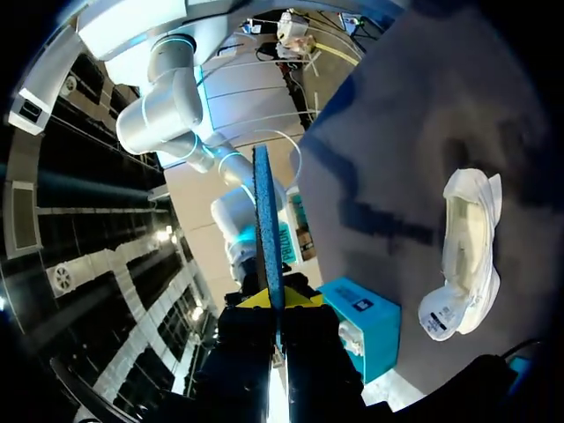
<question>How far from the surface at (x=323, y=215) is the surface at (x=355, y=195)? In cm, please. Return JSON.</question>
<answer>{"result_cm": 28.6}</answer>
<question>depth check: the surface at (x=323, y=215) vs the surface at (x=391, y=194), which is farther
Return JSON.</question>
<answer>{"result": "surface at (x=323, y=215)"}</answer>
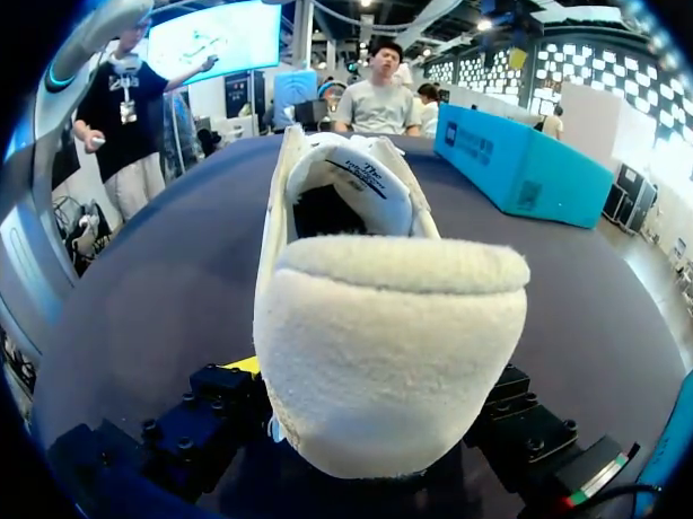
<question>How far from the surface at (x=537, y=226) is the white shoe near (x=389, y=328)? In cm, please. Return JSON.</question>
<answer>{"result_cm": 37.6}</answer>
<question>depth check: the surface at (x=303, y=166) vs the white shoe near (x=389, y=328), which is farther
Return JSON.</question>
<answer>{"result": "surface at (x=303, y=166)"}</answer>
